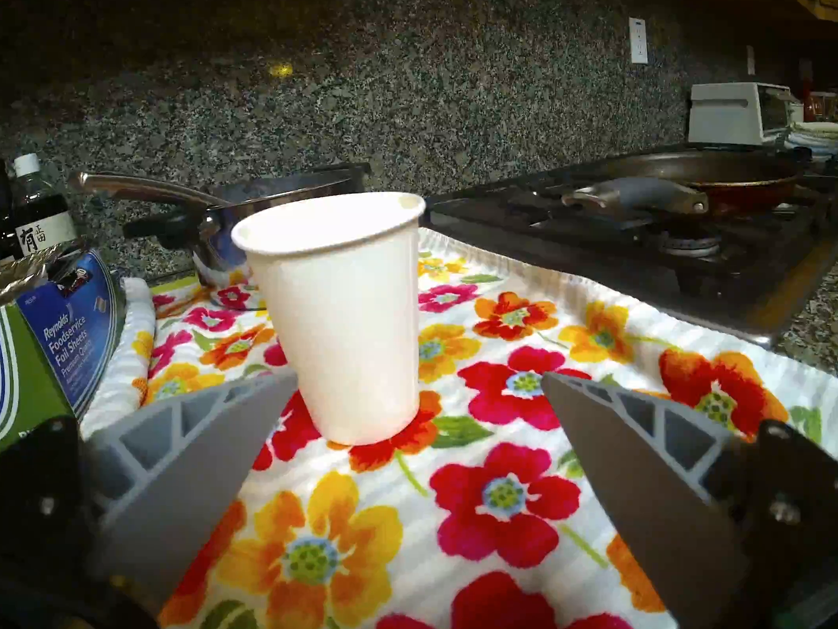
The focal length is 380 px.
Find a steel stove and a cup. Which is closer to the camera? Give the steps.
Steel stove: pixel (739, 276), depth ≈ 23.0 cm
Cup: pixel (332, 262), depth ≈ 13.4 cm
Compare the depths: 13.4 < 23.0
Answer: cup
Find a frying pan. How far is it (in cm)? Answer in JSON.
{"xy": [700, 184], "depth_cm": 30.0}
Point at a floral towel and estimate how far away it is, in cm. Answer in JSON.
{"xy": [455, 540], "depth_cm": 12.9}
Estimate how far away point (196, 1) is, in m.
0.458
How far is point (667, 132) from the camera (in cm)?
100.3
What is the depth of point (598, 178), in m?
0.623
